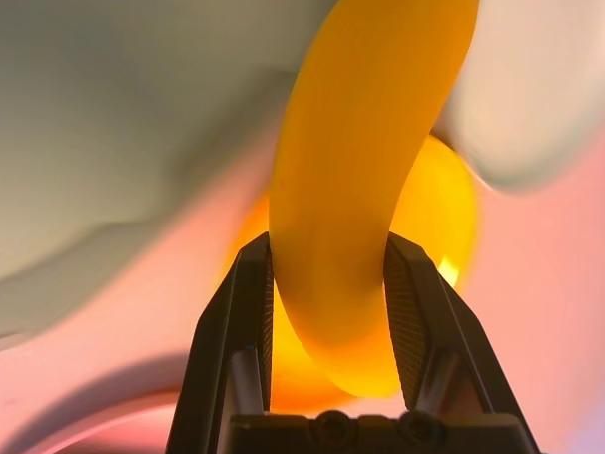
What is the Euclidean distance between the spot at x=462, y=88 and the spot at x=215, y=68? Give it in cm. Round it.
~15 cm
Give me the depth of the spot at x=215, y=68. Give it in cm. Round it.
~17 cm
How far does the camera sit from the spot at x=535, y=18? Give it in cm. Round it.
~25 cm
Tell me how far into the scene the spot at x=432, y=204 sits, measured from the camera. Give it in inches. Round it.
~10 in
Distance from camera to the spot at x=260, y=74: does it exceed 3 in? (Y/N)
Y
